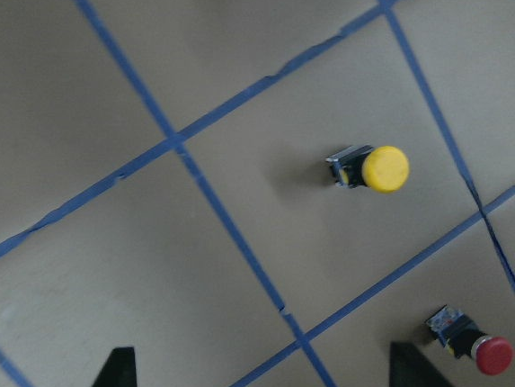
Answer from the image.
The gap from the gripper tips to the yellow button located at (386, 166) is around 22.3 centimetres.
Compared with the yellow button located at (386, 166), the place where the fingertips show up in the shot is lower.
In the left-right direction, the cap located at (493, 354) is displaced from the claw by 23.3 centimetres right.
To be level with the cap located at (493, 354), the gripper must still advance 21.6 centimetres.
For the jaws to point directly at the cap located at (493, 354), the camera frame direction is down.
